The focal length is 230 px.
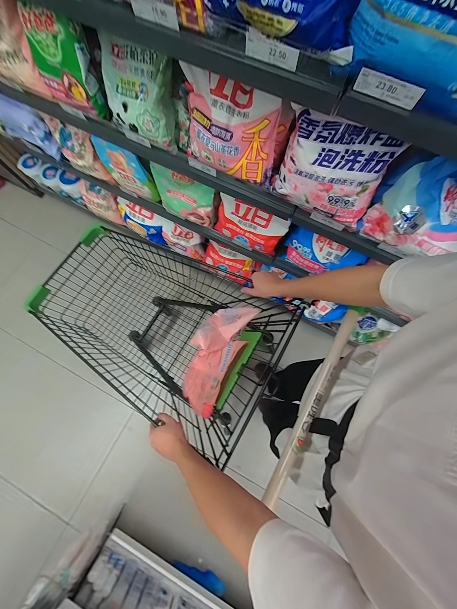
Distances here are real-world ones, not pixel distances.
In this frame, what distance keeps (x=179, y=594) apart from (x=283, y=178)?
1.58m

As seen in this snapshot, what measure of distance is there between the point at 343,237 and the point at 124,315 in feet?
2.94

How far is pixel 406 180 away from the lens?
53.6 cm

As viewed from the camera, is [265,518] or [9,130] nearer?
[265,518]

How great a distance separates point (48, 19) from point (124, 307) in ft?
2.83

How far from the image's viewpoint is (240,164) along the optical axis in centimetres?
64.5

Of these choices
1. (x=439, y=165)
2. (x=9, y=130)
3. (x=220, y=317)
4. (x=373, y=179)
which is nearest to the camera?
(x=439, y=165)

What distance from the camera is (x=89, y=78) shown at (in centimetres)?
70.3

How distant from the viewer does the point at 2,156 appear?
1.42m

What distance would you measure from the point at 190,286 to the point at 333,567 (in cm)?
86.5

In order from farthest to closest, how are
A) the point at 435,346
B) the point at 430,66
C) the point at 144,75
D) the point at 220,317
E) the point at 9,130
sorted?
the point at 9,130 → the point at 220,317 → the point at 144,75 → the point at 430,66 → the point at 435,346

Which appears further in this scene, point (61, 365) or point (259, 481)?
point (61, 365)

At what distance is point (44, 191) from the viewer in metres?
1.63

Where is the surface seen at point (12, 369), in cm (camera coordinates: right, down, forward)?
(-134.1, 40.2, 143.6)

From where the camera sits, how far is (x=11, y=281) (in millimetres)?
1565

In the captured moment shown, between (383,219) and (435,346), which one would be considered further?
(383,219)

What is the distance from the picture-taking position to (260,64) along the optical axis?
16.76 inches

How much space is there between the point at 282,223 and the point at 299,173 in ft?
0.90

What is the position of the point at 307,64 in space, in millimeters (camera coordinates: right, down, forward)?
(138, -418, 403)

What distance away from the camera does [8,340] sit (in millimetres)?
1457

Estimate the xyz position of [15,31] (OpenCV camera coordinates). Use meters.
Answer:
(-0.635, -0.814, 0.689)

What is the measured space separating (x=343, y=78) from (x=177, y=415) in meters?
0.89

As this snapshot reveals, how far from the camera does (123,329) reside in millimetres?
1000
